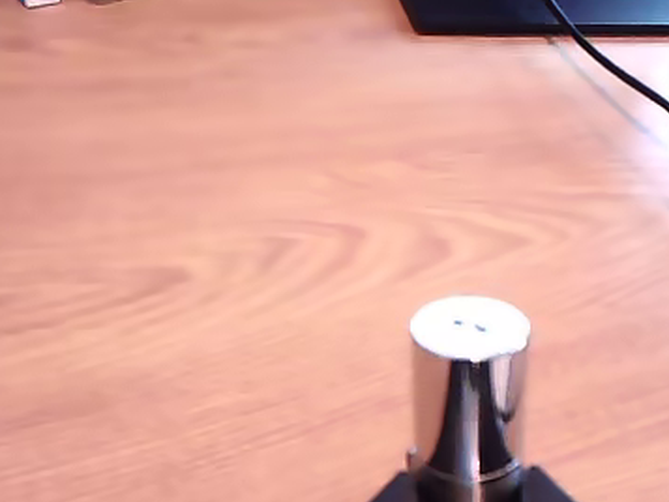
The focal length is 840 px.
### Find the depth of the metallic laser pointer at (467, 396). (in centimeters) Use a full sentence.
The metallic laser pointer at (467, 396) is at a depth of 11 cm.

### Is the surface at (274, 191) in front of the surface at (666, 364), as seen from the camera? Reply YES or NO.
NO.

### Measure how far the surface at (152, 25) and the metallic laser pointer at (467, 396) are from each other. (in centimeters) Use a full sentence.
The Euclidean distance from the surface at (152, 25) to the metallic laser pointer at (467, 396) measures 36 cm.

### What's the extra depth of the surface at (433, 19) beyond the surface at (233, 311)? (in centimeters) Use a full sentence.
With the surface at (233, 311) set to zero depth, the surface at (433, 19) sits at 17 cm.

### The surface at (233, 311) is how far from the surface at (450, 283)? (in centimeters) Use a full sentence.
The surface at (450, 283) and the surface at (233, 311) are 7 cm apart.

